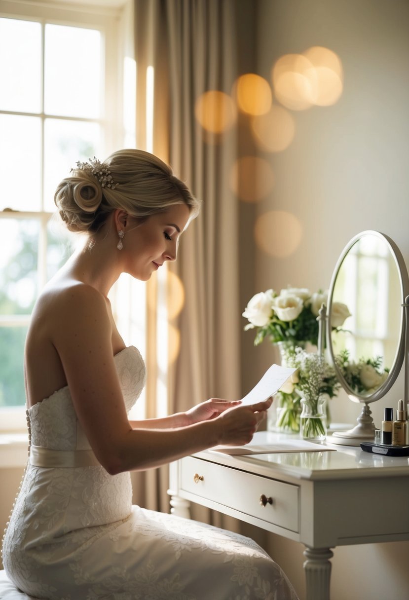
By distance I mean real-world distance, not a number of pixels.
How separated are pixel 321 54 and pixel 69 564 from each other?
6.82 feet

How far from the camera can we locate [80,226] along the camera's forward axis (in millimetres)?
1809

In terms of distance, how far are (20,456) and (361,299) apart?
1.53m

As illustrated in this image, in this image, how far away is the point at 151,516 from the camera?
1.88 meters

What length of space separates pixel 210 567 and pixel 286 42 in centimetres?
224

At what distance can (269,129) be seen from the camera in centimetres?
305

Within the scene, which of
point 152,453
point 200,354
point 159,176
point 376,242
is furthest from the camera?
point 200,354

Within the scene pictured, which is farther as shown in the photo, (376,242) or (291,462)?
(376,242)

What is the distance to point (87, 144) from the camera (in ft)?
10.3

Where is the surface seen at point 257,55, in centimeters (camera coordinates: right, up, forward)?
(25, 116, 319)

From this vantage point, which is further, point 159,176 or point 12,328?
point 12,328

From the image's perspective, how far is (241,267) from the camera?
317cm

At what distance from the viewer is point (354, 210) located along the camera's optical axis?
245cm

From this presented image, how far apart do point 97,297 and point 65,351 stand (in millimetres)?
148

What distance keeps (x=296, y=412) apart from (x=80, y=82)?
183cm

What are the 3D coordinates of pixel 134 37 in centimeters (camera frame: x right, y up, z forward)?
(-30, 114, 290)

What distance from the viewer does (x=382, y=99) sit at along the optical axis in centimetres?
228

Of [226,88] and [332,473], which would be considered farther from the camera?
[226,88]

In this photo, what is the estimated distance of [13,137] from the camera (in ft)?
9.96

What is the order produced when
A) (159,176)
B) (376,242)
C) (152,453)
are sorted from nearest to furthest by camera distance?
(152,453) → (159,176) → (376,242)

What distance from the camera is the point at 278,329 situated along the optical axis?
250 centimetres

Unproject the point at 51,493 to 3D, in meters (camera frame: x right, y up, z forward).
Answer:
(-0.37, -0.46, 1.61)

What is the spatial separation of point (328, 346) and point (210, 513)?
3.31ft
